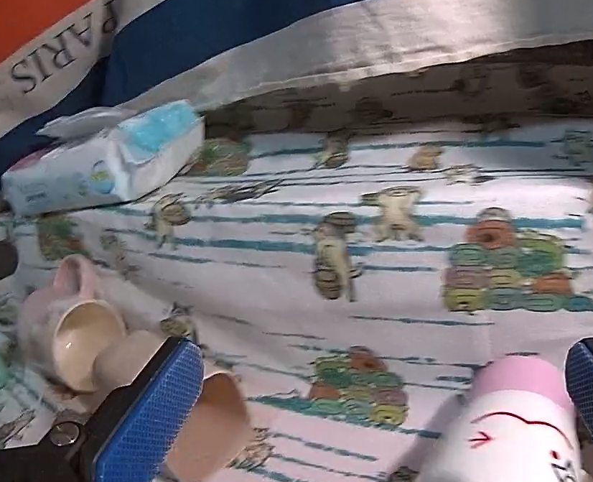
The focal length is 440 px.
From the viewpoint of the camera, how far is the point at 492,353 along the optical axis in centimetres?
24.2

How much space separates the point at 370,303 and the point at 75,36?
36.2 centimetres

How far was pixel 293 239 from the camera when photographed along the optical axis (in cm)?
26.9

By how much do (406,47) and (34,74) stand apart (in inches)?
13.89

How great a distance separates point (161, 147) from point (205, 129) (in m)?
0.100

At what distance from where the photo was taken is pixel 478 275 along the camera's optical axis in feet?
0.746

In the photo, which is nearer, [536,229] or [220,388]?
[536,229]

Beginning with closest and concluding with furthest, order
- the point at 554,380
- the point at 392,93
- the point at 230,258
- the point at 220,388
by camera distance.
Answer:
1. the point at 554,380
2. the point at 220,388
3. the point at 230,258
4. the point at 392,93

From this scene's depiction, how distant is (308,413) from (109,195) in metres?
0.222

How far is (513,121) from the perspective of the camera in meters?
0.287

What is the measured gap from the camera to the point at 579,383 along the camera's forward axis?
9.0 cm

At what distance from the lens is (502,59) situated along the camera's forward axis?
1.036 ft

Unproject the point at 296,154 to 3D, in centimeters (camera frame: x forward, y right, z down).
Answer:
(35.1, -0.1, -6.9)

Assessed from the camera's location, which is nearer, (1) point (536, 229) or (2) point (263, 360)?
(1) point (536, 229)

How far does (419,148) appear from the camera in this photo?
1.002 ft

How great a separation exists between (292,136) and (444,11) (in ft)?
0.602

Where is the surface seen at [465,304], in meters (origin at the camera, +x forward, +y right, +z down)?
(0.237, 0.095, 0.038)

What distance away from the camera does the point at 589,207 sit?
0.621 feet

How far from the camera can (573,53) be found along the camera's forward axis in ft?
0.955

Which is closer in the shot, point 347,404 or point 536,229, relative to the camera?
point 536,229

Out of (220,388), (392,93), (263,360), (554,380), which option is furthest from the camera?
(392,93)

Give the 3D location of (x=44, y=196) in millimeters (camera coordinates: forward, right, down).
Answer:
(358, -236, -36)

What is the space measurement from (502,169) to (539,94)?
118 millimetres
